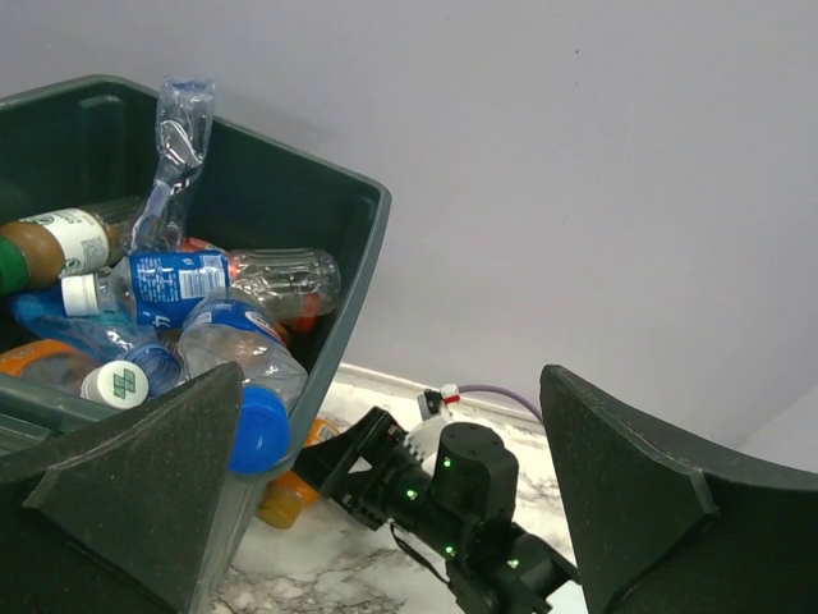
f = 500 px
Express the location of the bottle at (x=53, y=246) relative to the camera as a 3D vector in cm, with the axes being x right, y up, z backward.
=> -26.6, 4.9, -36.5
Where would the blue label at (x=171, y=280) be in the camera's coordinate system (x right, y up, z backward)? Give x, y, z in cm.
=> -18.5, 2.5, -38.1
